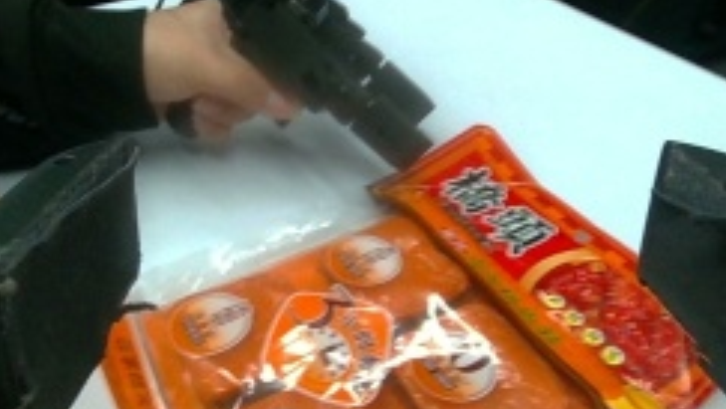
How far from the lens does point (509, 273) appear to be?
1.081ft

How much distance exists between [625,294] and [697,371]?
4.4 cm

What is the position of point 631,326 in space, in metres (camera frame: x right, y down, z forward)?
(0.120, 0.054, 0.305)

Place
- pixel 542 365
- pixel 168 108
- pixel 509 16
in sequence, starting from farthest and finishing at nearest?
1. pixel 509 16
2. pixel 168 108
3. pixel 542 365

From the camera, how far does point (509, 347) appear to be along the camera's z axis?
28.9 centimetres

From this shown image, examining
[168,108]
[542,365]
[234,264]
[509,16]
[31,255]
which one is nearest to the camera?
[31,255]

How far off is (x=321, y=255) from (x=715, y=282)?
250 millimetres

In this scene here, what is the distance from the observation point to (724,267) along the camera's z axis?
8.2 centimetres

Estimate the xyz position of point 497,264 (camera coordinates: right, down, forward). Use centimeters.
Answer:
(6.7, 2.9, 33.3)

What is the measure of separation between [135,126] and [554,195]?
0.809 feet

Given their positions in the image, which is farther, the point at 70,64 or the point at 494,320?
the point at 70,64

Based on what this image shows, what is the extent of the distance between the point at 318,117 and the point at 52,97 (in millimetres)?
171

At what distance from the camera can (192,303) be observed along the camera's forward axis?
0.30 meters

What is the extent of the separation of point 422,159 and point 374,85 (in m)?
0.05

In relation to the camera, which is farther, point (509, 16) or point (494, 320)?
point (509, 16)

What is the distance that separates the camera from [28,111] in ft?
1.16

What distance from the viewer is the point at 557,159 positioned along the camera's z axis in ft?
1.38

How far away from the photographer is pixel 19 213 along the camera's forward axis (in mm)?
73

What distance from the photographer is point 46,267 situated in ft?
0.23

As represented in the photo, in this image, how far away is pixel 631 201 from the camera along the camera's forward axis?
0.39m

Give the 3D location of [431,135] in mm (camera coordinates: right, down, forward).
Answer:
(45, -47, 436)

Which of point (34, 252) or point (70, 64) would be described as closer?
point (34, 252)

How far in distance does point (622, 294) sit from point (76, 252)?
29.1 centimetres
